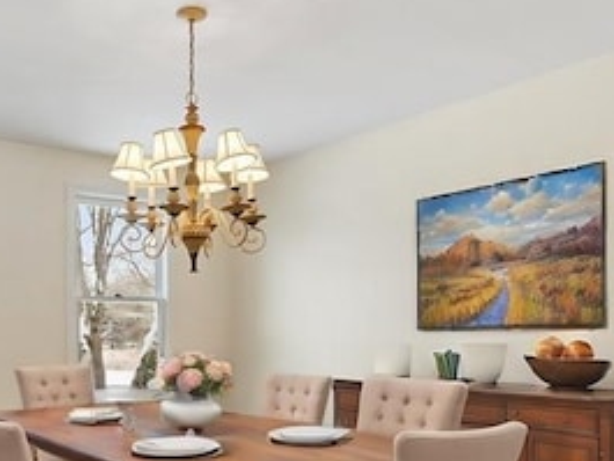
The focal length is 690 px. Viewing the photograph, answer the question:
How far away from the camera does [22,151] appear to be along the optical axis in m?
4.95

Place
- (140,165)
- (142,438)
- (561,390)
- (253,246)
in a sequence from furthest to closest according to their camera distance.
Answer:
(253,246) > (561,390) > (140,165) > (142,438)

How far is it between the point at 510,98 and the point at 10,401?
381 cm

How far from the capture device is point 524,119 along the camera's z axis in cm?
426

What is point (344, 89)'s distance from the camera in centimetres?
424

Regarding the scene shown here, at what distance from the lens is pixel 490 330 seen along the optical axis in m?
4.23

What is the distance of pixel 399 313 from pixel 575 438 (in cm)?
158

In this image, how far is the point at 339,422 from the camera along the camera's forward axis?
4.44 m

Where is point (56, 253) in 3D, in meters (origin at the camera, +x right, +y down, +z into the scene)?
(-1.91, 0.17, 5.02)

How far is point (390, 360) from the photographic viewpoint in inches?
169

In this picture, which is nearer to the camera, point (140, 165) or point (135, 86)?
point (140, 165)

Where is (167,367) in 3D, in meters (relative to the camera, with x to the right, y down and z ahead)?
(-0.56, 0.55, 2.68)

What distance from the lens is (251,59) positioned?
370cm

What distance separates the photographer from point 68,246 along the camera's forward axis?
510 centimetres

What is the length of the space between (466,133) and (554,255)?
95 centimetres

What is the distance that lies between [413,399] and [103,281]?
312cm

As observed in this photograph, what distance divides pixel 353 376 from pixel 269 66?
2.28m

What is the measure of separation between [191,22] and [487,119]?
1995mm

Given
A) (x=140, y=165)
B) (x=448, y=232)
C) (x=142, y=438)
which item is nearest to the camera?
(x=142, y=438)

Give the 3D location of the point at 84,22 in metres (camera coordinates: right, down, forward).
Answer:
(-1.01, -0.93, 3.12)

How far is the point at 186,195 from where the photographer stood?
3065 mm

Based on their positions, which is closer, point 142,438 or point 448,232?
point 142,438

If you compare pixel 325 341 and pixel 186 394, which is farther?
pixel 325 341
